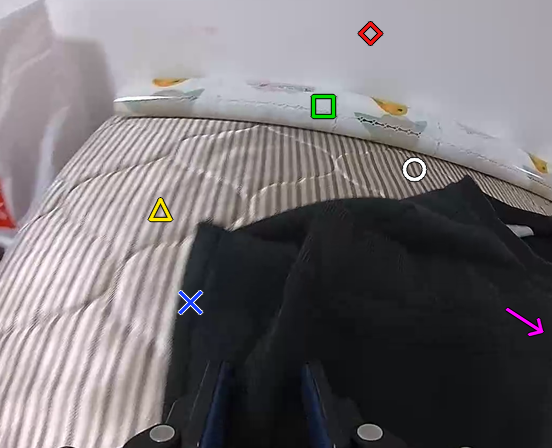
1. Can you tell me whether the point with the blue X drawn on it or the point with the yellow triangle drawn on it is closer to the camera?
The point with the blue X drawn on it
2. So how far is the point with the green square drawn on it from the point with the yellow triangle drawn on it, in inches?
Around 8.2 in
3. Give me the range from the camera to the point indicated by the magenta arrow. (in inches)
Around 6.2 in
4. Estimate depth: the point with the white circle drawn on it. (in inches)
Around 12.9 in
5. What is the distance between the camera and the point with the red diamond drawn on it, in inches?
Around 12.7 in
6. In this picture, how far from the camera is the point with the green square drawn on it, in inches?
Around 13.2 in
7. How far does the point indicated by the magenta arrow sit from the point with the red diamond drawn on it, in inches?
Around 13.3 in
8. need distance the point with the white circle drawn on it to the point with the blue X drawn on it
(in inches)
Around 11.0 in
